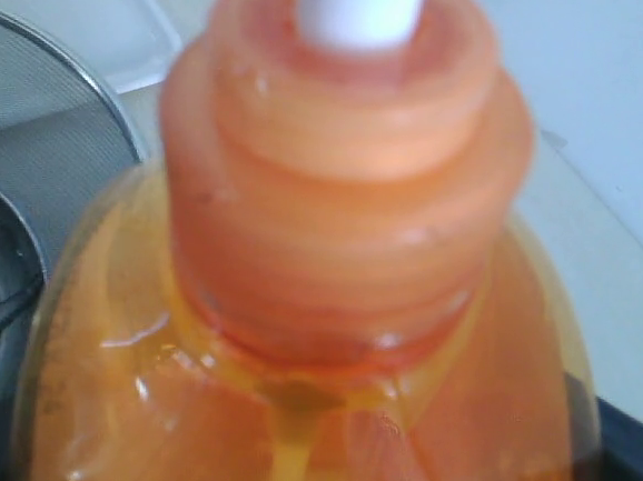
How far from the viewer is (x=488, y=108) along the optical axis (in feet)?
1.406

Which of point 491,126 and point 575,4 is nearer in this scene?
point 575,4

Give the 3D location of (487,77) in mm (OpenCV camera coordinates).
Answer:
(126, -124, 416)

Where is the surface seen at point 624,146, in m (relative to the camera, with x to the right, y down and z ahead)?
(0.209, -0.066, 0.384)

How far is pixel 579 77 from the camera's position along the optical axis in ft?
1.266

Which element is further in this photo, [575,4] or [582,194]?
[582,194]

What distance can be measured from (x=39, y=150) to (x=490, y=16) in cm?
33.7

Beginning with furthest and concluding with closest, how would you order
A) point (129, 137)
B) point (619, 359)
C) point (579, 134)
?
point (579, 134), point (619, 359), point (129, 137)

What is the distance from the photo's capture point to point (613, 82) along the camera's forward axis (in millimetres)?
370

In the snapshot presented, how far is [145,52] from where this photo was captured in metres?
0.337

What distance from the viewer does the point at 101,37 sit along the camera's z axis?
1.084ft

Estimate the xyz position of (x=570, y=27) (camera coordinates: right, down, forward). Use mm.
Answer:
(170, -146, 375)

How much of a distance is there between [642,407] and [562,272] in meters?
0.092

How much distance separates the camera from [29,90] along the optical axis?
236 millimetres

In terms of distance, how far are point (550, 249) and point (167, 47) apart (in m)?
0.288

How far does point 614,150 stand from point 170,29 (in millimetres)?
315

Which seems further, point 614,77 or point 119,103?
point 614,77

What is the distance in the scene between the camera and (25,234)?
8.00 inches

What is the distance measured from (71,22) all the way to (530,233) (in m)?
0.325

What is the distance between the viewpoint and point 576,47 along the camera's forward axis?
378mm

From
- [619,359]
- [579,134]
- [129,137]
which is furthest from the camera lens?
[579,134]

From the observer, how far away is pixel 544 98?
41.3 cm

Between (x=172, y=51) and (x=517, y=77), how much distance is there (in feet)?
0.844
